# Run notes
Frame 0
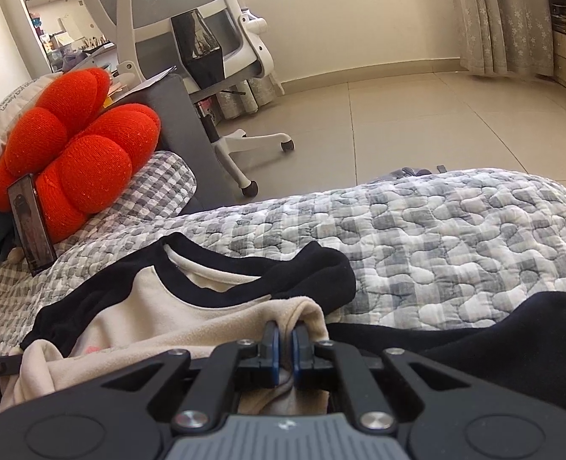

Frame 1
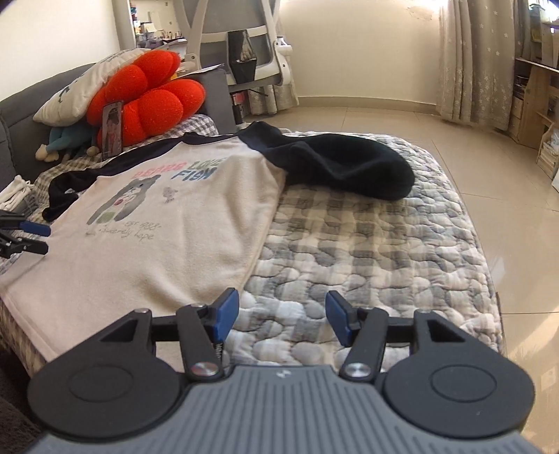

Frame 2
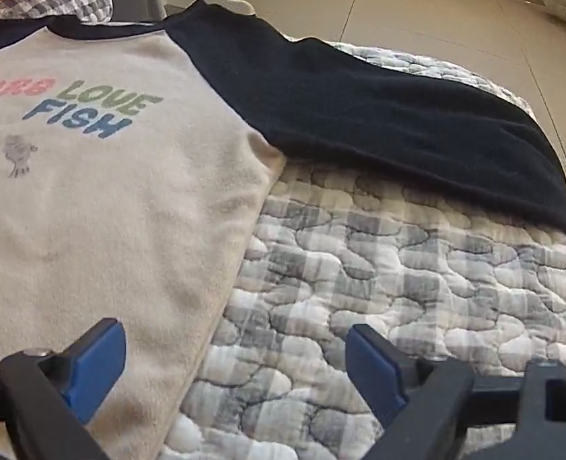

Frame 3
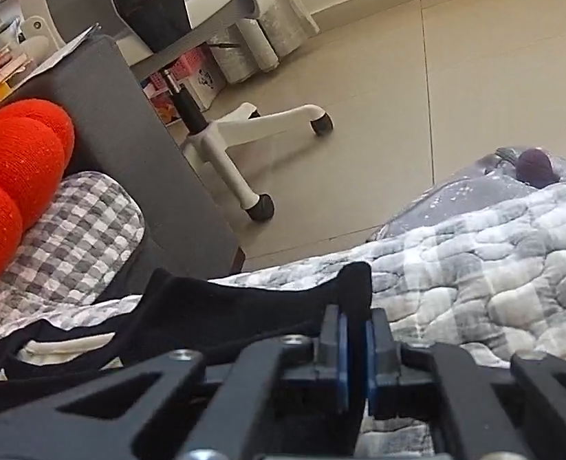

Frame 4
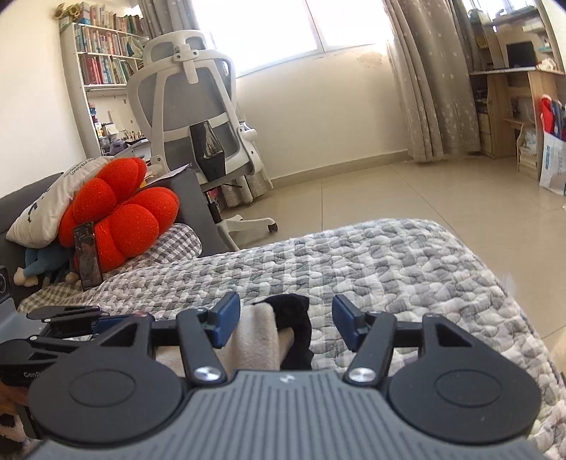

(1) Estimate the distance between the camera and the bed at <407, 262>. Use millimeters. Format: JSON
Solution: {"result_mm": 279}
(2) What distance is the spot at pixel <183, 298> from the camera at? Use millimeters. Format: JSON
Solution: {"result_mm": 350}
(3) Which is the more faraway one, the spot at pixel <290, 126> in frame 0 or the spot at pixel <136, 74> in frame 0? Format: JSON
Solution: {"result": "spot at pixel <290, 126> in frame 0"}
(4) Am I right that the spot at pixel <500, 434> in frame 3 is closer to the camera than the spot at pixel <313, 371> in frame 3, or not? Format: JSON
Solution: {"result": true}
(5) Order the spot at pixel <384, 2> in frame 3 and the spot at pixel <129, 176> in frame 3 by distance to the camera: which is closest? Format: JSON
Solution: {"result": "spot at pixel <129, 176> in frame 3"}
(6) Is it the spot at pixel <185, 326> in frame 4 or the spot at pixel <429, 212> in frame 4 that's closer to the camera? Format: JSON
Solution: {"result": "spot at pixel <185, 326> in frame 4"}
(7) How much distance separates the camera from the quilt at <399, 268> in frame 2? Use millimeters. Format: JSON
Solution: {"result_mm": 228}
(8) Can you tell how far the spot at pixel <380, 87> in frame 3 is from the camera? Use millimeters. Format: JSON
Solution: {"result_mm": 1362}
